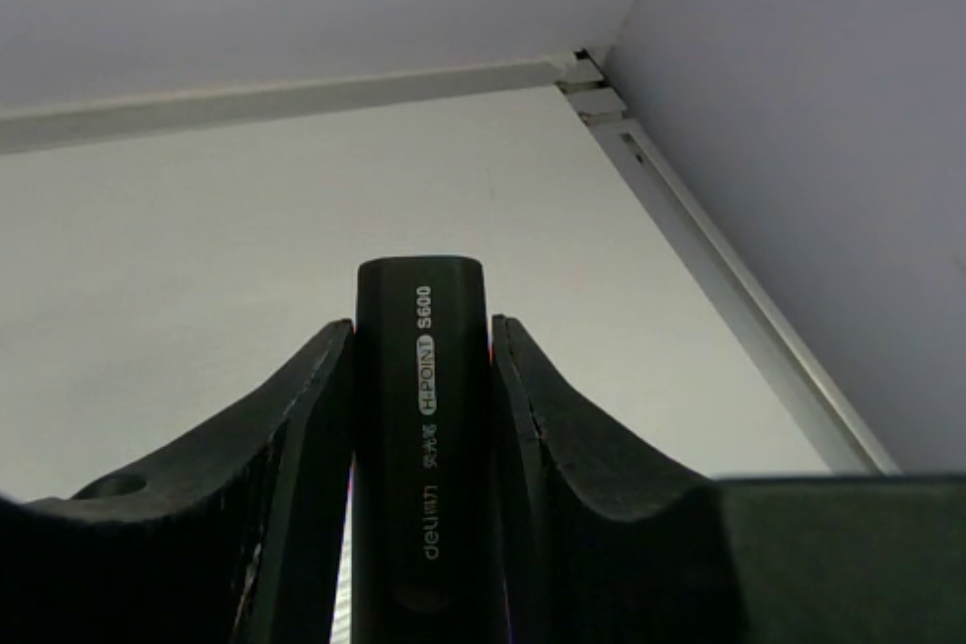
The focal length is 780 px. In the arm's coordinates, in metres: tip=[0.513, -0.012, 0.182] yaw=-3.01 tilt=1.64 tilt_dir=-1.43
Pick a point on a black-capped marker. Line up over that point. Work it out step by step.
Black-capped marker: at (421, 492)
Going straight down, the gripper lands at: (423, 339)
Error right in the image ~ 0.000 m
Error up in the image ~ -0.034 m
Image right, in the arm's axes = (cos(yaw), sin(yaw)) = (cos(-3.01), sin(-3.01)) = (-0.991, -0.131)
Image up, in the arm's axes = (-sin(yaw), cos(yaw)) = (0.131, -0.991)
Move = error right * image right + error up * image up = 0.000 * (-0.991, -0.131) + (-0.034) * (0.131, -0.991) = (-0.004, 0.034) m
New position = tip + move = (0.513, -0.012) + (-0.004, 0.034) = (0.509, 0.022) m
Distance to move = sqrt((-0.004)**2 + 0.034**2) = 0.034 m
Lined up to begin with (within 0.02 m)? 0.034 >= 0.02, so no
